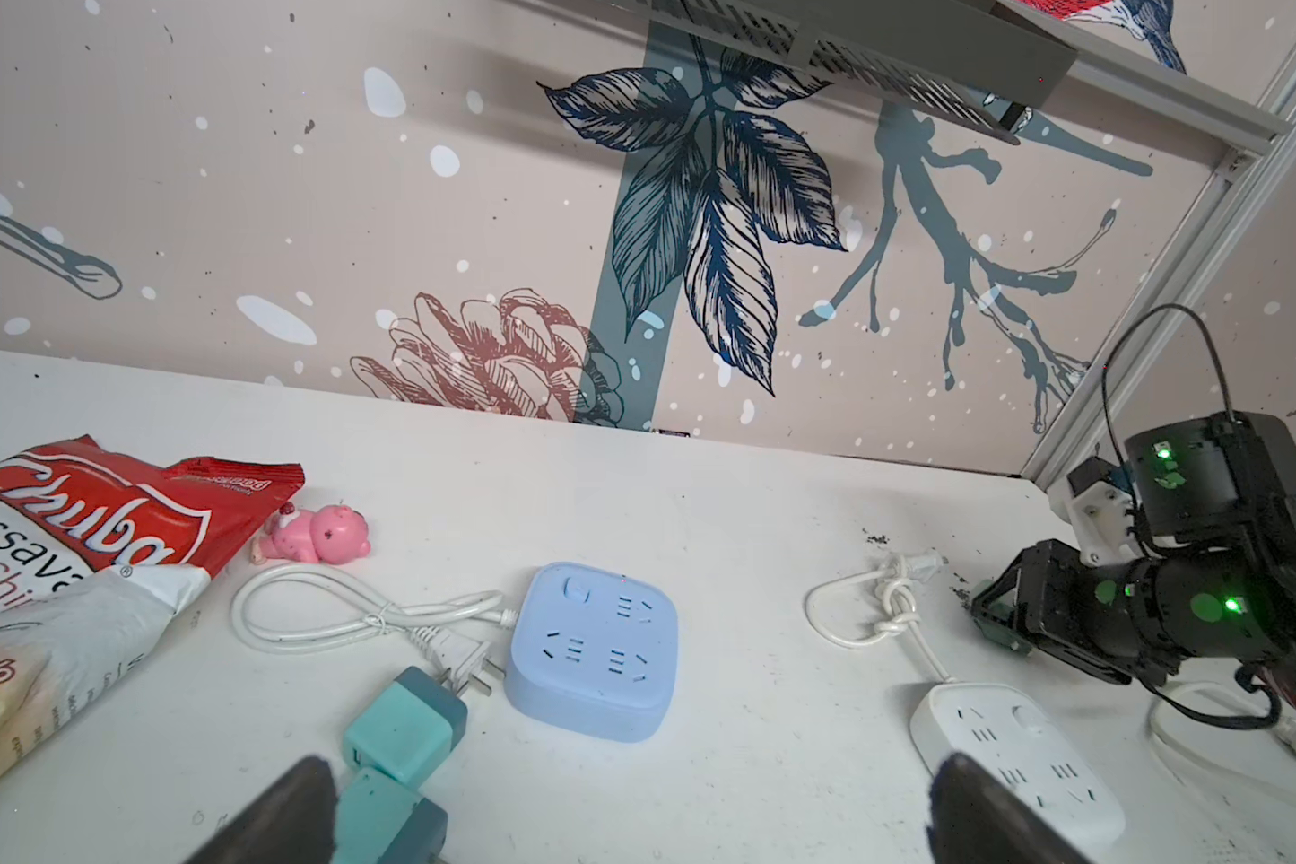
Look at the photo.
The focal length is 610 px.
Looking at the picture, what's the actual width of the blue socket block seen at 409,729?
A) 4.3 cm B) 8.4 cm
A)
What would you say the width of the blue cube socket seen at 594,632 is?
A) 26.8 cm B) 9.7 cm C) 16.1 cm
B)
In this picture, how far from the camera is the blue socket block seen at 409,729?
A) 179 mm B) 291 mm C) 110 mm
B)
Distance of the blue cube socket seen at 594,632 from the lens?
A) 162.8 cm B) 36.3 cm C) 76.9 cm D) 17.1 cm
B)
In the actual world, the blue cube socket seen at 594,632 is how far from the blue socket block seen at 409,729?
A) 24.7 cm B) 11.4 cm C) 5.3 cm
B)
